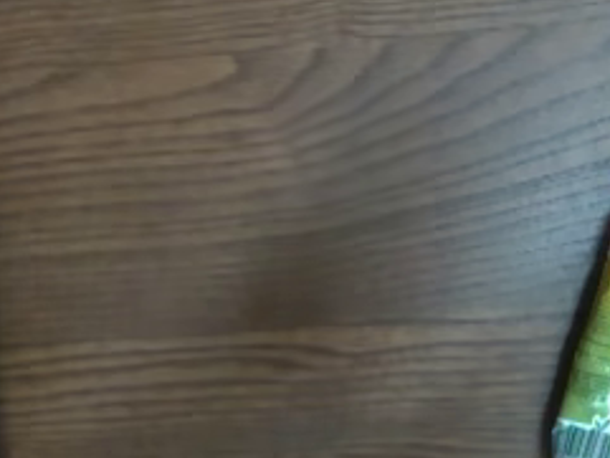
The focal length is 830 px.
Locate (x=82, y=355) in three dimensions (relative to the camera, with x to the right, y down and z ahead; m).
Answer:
(-0.096, 0.056, 0.385)

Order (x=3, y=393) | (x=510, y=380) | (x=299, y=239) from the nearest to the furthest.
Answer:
(x=510, y=380), (x=299, y=239), (x=3, y=393)

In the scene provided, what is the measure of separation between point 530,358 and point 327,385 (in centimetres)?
8.8

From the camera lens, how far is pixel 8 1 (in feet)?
1.312

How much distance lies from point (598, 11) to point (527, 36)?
33 mm

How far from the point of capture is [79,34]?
392 millimetres

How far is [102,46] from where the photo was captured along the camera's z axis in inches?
15.31

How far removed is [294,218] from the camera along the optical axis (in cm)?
36.6

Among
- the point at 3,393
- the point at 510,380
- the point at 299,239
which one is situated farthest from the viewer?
the point at 3,393

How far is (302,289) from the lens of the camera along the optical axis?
0.364 metres

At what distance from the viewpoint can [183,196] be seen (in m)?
0.378

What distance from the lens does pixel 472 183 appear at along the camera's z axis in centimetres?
35.0

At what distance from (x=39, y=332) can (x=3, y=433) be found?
1.88 inches

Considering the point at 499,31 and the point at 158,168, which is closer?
the point at 499,31

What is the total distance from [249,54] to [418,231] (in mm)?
109

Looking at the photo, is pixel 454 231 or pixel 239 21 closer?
pixel 454 231

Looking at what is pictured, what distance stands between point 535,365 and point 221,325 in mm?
137

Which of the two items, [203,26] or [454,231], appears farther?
[203,26]

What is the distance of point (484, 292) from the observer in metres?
0.346

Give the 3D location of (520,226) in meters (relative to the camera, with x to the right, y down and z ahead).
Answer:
(0.093, -0.001, 0.344)

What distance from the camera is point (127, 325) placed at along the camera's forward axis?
1.249 feet

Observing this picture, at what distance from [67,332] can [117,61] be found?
0.404ft

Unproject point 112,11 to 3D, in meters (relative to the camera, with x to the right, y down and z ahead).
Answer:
(-0.085, -0.099, 0.389)
